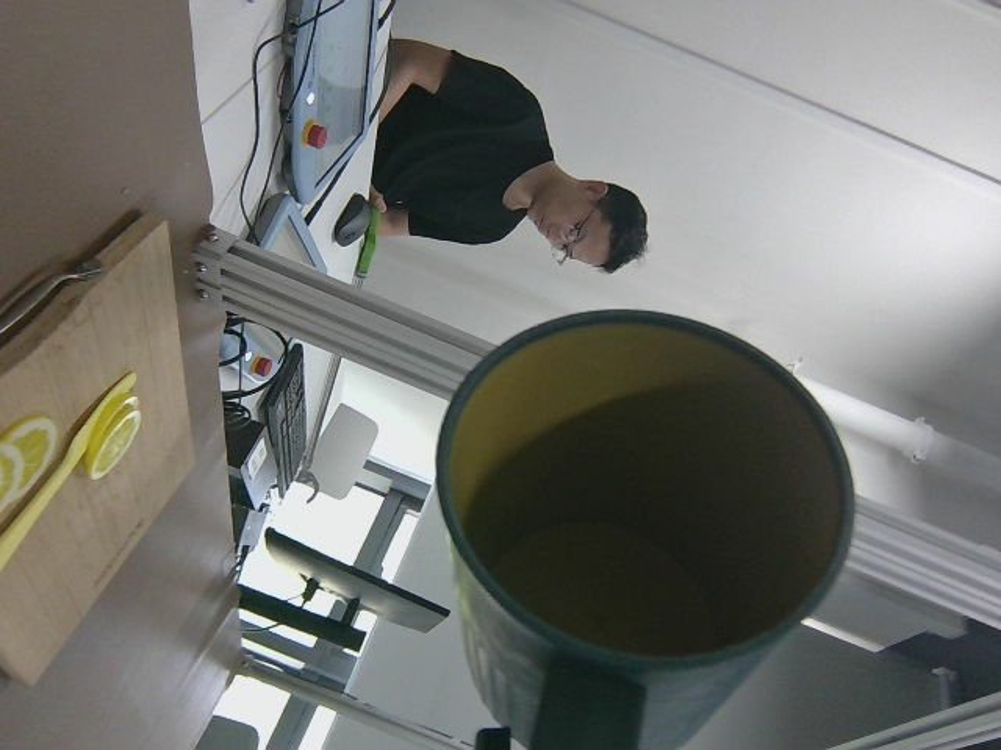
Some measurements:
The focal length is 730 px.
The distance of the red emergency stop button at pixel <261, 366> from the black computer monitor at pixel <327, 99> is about 39 cm.
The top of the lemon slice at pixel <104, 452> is 3 cm above the table.
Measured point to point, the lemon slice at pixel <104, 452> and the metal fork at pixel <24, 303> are 15 cm apart.
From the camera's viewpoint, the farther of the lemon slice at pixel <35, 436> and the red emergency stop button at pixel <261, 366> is the red emergency stop button.
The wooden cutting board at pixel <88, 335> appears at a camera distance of 46 cm.
